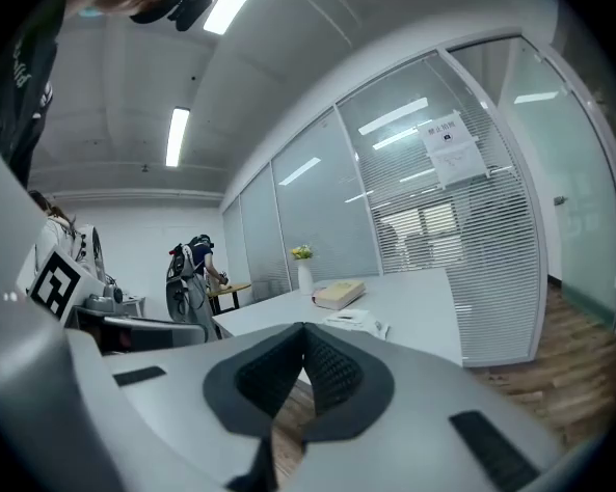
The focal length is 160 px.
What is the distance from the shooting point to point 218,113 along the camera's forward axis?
2100 millimetres

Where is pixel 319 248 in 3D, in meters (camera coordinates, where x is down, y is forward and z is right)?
(0.026, 1.527, 0.112)

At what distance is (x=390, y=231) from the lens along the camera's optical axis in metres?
1.063

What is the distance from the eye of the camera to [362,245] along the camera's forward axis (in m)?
1.220

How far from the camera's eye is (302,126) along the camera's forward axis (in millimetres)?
1534

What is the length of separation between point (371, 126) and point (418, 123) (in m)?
0.374

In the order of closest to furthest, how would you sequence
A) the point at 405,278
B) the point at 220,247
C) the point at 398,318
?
the point at 398,318 < the point at 405,278 < the point at 220,247

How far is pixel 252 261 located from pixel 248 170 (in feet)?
5.149

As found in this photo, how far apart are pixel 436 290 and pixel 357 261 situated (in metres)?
0.740

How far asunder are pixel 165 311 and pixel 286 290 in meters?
2.749

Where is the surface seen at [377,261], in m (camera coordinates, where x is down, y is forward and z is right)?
(0.114, 1.137, 0.529)

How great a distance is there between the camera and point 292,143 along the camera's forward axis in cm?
170.6

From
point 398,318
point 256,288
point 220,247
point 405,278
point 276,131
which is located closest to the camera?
point 398,318

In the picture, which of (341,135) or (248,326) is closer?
(248,326)

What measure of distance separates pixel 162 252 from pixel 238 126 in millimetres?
3042

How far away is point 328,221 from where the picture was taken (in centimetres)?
142.8

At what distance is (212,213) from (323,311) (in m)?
3.957

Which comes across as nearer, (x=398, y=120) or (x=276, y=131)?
(x=398, y=120)

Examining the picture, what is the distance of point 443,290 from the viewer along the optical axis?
1.647ft

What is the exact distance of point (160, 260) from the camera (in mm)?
2557

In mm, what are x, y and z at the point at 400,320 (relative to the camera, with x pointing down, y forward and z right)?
(218, 399, 272)

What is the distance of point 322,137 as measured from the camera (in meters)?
1.400

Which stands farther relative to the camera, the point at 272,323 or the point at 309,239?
the point at 309,239
